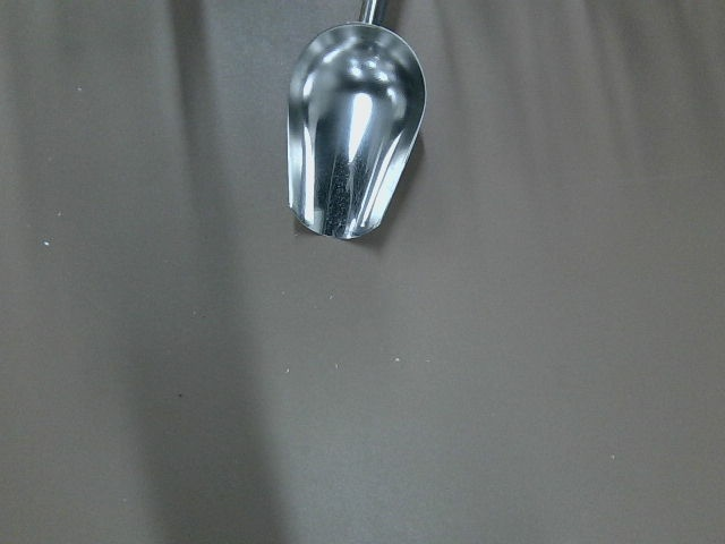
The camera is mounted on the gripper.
(1) The metal scoop at x=354, y=136 is how far from the camera, in cm? Answer in JSON.
Solution: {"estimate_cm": 37.3}
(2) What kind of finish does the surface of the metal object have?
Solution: Shiny and reflective
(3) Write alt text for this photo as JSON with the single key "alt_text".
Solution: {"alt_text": "A shiny metal scoop lying on a plain grey-brown surface"}
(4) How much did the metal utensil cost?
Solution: The photo doesn't show its price, so I can't tell.
(5) I want to know how far point x=545, y=338 is from the camera. (Unit: cm) Answer in JSON.
Solution: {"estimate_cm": 40.0}
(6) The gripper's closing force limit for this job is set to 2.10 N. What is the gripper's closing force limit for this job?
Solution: 2.10 N
(7) distance camera point x=543, y=87
(Unit: cm) Answer in JSON.
Solution: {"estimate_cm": 41.3}
(8) distance camera point x=360, y=359
(Unit: cm) Answer in JSON.
Solution: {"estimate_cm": 39.1}
